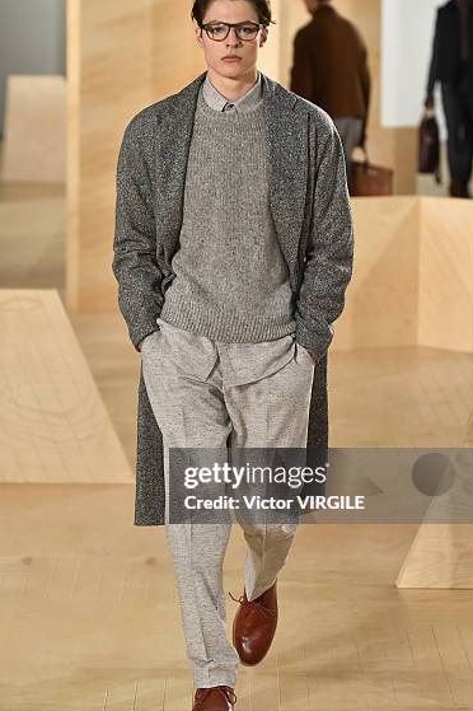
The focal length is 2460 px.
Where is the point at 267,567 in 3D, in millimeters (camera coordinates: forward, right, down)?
(5578, 71, 481)

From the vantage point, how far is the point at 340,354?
1159cm

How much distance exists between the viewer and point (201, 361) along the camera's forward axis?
5.14 meters

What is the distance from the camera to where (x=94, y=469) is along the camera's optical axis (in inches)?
322

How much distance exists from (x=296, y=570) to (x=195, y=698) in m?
1.65

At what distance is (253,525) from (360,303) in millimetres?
6472

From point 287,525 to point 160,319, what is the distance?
56 cm

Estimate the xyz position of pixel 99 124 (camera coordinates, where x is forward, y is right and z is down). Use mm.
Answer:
(12859, -713, -1208)

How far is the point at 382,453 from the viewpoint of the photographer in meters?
9.06

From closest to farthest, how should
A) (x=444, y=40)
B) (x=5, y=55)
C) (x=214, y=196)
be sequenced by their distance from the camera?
(x=214, y=196) → (x=444, y=40) → (x=5, y=55)

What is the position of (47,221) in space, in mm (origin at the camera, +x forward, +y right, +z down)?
(18459, -1415, -1000)

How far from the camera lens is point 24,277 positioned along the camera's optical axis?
48.3ft

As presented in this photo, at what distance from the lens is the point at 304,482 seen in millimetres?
5414

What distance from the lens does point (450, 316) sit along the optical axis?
38.7 feet

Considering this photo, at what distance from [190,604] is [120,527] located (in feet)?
7.67

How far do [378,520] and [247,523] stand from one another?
8.45 feet

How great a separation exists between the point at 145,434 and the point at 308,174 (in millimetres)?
713

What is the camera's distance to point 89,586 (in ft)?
21.8

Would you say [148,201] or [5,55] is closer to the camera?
[148,201]

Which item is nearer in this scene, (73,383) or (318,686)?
(318,686)

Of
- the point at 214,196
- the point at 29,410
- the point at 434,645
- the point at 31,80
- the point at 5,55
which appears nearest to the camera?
the point at 214,196

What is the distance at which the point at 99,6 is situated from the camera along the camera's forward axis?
499 inches

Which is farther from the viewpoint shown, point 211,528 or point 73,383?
point 73,383
